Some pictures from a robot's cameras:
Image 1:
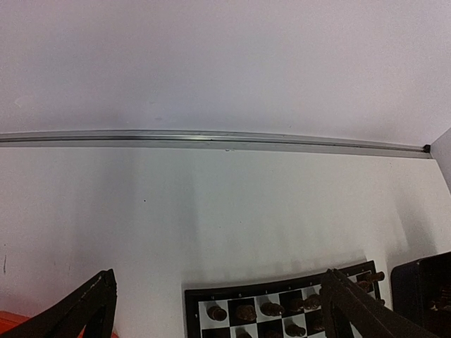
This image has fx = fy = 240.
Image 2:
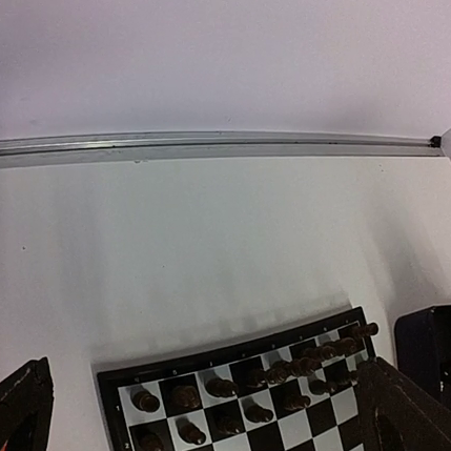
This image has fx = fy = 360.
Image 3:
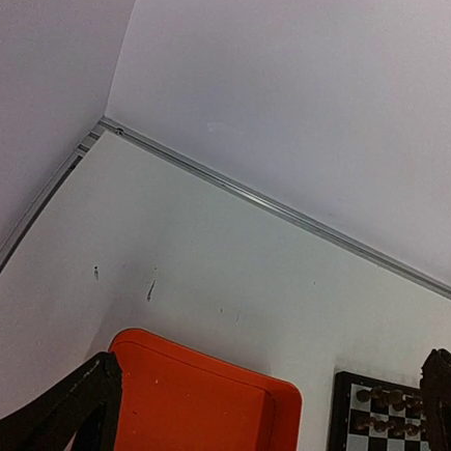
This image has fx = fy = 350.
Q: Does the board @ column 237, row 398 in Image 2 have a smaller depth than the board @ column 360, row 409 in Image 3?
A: yes
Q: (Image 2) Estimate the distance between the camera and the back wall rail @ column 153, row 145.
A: 0.394 m
